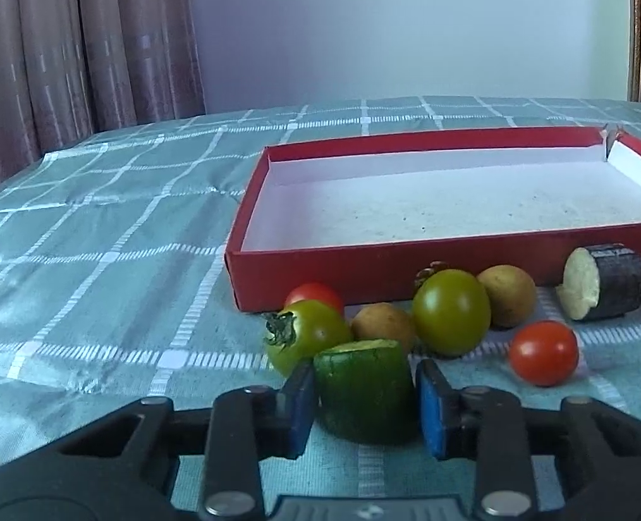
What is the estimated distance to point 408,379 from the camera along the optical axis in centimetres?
13.9

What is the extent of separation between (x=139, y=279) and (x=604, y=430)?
0.859 feet

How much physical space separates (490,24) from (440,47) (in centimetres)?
14.8

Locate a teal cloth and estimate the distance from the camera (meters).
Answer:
(67, 246), 0.332 meters

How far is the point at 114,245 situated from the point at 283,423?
0.878ft

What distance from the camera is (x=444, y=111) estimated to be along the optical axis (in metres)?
0.608

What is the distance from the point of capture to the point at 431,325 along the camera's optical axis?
0.601 feet

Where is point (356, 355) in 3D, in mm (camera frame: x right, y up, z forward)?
(10, -28, 136)

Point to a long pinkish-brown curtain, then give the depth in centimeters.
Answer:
(61,0), 79.7 centimeters

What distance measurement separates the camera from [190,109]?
1380 millimetres

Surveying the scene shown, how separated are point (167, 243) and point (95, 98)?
90.4cm

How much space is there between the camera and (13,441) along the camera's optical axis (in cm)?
15.7

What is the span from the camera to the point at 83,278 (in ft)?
0.938

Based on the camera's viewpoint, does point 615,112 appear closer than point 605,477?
No

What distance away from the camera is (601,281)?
18.3 centimetres

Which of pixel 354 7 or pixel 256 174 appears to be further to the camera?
pixel 354 7

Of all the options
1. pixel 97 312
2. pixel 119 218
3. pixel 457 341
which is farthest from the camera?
pixel 119 218

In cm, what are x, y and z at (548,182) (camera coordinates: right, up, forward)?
(18.3, 6.4, 34.6)

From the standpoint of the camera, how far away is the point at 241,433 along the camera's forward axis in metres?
0.084
